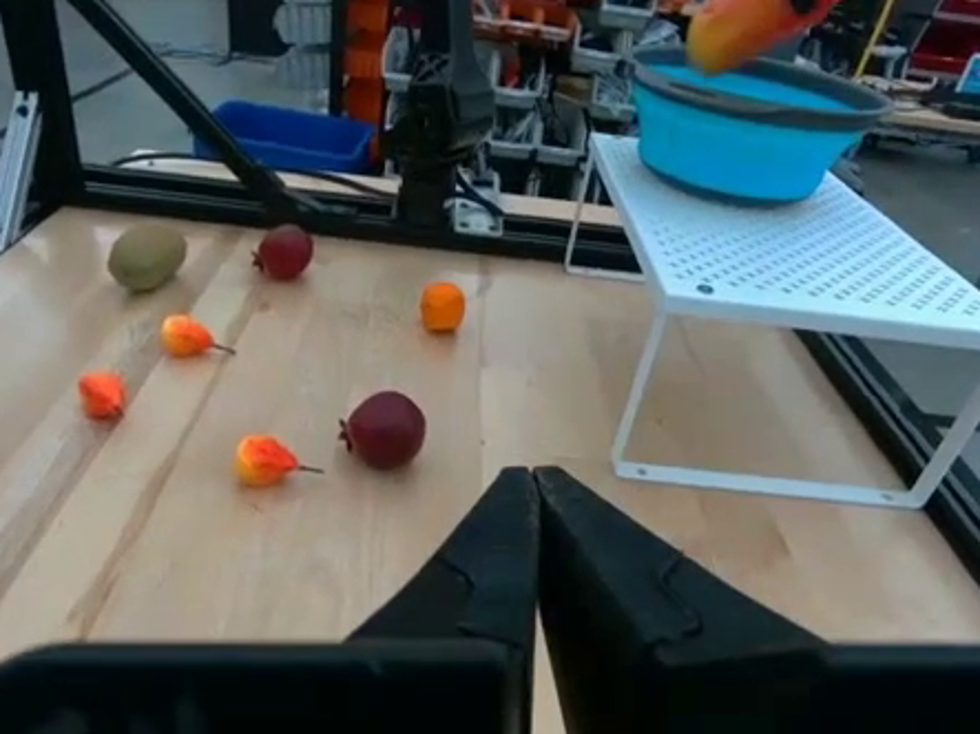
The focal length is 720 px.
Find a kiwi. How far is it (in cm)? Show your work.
Location: (149, 248)
Opposite edges: (120, 283), (173, 230)
Size in the image = sqrt((173 - 120)^2 + (283 - 230)^2) = 75 px
True size: about 6.3 cm
Depth = focal length * true size / size in the image = 720 * 6.3 / 75 = 60.5 cm
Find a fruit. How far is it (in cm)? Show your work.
Location: (383, 427)
Opposite edges: (361, 403), (411, 459)
Size in the image = sqrt((411 - 361)^2 + (459 - 403)^2) = 75 px
True size: about 4.6 cm
Depth = focal length * true size / size in the image = 720 * 4.6 / 75 = 44.2 cm
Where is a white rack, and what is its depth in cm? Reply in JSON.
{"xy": [806, 266], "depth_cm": 44.7}
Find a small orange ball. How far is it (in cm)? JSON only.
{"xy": [443, 299], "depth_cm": 57.9}
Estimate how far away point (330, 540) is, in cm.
39.5
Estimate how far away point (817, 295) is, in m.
0.414
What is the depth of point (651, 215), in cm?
48.9
